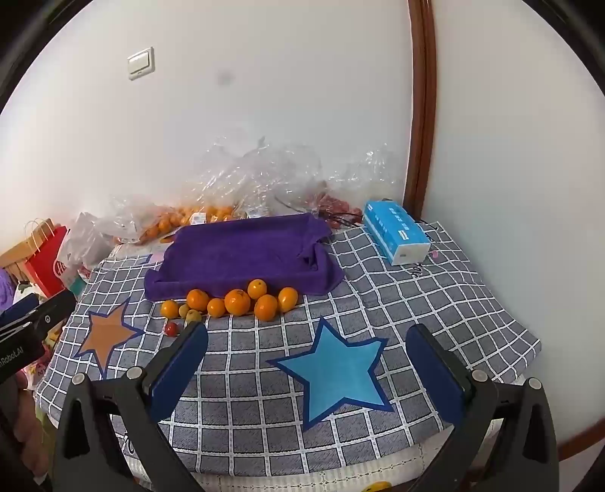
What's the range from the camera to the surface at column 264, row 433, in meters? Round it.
0.22 m
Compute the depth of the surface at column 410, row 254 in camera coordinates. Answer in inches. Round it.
17 in
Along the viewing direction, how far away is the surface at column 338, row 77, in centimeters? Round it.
49 cm
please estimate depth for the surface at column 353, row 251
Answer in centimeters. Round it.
48 cm
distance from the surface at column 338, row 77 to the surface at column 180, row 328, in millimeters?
689 mm
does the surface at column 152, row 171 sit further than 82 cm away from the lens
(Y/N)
N
